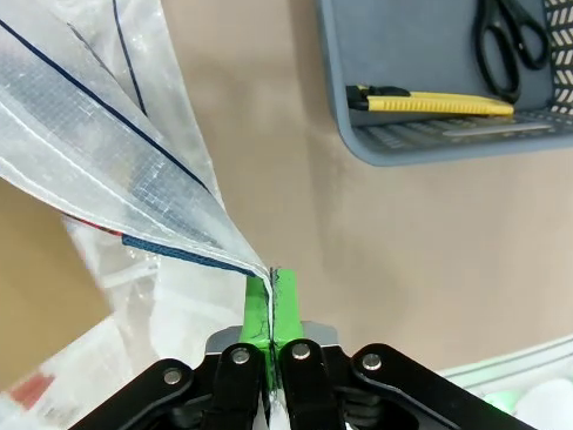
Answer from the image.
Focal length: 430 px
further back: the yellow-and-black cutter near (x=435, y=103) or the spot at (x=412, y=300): The spot at (x=412, y=300).
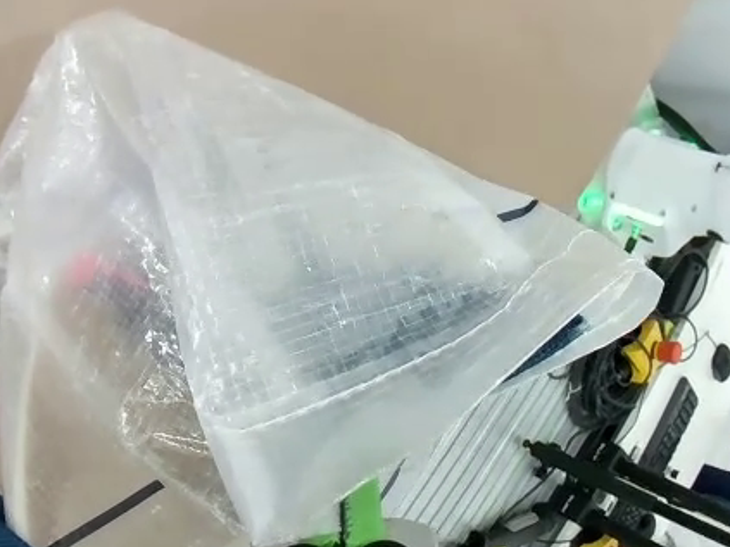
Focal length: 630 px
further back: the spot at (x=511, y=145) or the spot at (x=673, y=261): The spot at (x=673, y=261).
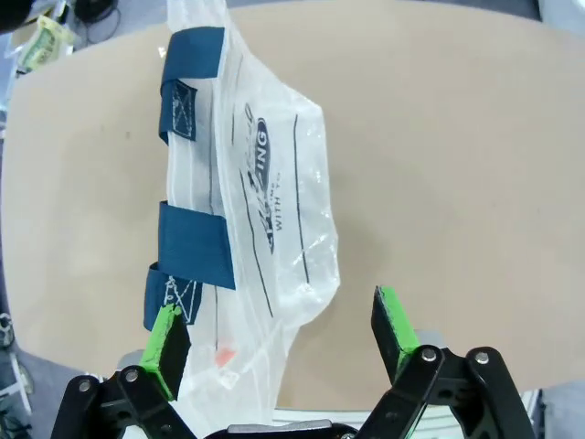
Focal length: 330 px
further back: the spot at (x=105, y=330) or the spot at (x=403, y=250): The spot at (x=105, y=330).
